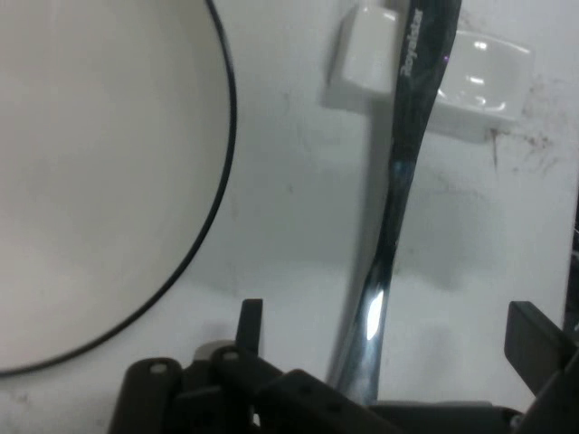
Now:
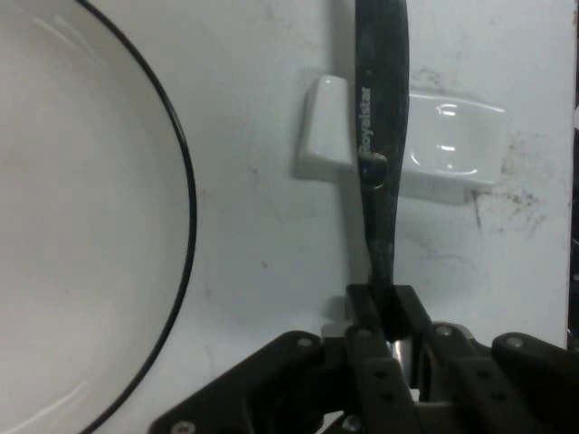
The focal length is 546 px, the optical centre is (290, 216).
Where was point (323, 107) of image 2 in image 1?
[360, 33]
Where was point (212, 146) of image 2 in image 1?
[246, 67]
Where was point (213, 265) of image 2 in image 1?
[240, 185]
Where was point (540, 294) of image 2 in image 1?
[546, 233]
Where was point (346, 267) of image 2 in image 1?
[367, 195]
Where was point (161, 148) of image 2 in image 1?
[197, 65]
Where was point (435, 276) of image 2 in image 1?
[450, 209]
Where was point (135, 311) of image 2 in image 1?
[163, 223]
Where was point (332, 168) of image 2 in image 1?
[361, 98]
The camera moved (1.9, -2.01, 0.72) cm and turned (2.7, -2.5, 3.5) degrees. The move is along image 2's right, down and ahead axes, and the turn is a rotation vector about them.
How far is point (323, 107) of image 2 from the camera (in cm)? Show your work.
In image 1: (360, 33)
Lens distortion: small
With the camera's turn undone = (360, 33) rotated by (-2.7, 2.5, -3.5) degrees = (373, 56)
Disparity in y = 56 − 107 = -51 px
Pixels from centre = 56 − 216 = -160 px
Depth = (focal length × move down − pixels from centre × move ahead) ÷ disparity = (546 × (-2.01) − (-160) × 0.72) ÷ (-51) = (-1097.46 − (-115.2)) ÷ (-51) = -982.26 ÷ (-51) = 19.3 cm
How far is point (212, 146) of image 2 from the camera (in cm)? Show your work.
In image 1: (246, 67)
Lens distortion: small
With the camera's turn undone = (246, 67) rotated by (-2.7, 2.5, -3.5) degrees = (262, 97)
Disparity in x = 262 − 212 = 50 px
Pixels from centre = 262 − 290 = -28 px
Depth = (focal length × move right − pixels from centre × move ahead) ÷ disparity = (546 × 1.9 − (-28) × 0.72) ÷ 50 = (1037.4 − (-20.16)) ÷ 50 = 1057.56 ÷ 50 = 21.2 cm
